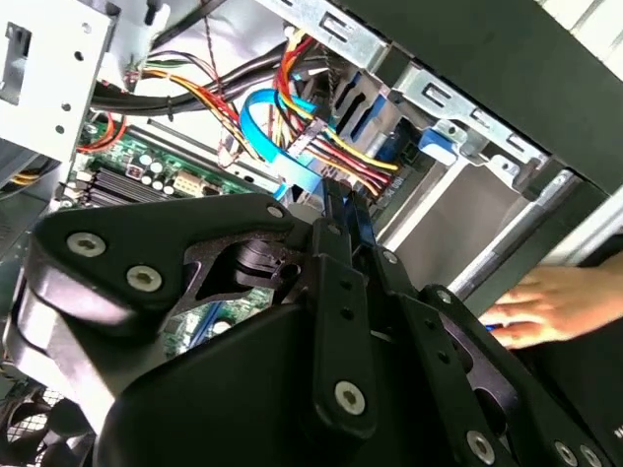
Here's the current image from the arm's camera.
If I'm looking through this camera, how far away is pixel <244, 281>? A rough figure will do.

110 millimetres

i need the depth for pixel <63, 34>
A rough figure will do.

132 millimetres

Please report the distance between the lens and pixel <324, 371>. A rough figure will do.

67 millimetres

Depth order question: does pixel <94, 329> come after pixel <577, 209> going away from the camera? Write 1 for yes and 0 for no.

0

